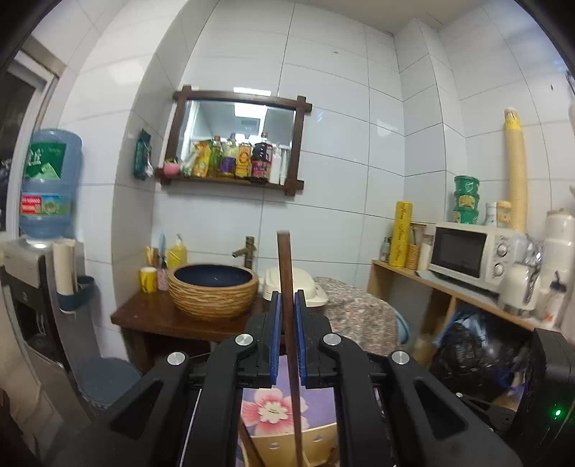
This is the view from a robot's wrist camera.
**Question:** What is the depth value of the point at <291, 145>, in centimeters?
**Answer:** The camera is 109.4 cm from the point at <291, 145>.

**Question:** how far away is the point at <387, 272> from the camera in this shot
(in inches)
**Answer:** It's 51.5 in away.

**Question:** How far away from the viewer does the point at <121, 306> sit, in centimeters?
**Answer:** Somewhere near 69.1 cm.

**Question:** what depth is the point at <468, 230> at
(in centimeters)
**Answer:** It's about 70.3 cm away.

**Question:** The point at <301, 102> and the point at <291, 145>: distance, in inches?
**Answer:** Best guess: 10.7 in.

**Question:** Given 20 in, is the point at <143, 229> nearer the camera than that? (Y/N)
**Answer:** N

